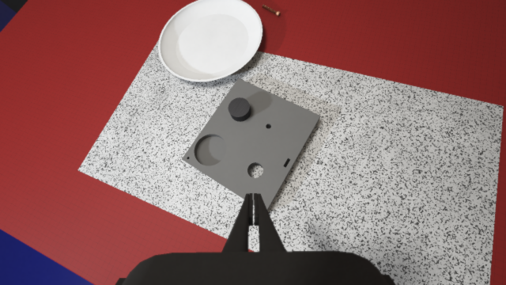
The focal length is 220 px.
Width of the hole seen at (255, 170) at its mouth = 0.9 inches
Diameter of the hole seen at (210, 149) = 2.1 inches
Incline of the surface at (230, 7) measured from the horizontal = 30 deg
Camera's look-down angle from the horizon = 69 deg
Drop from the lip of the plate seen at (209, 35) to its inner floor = 0.7 inches
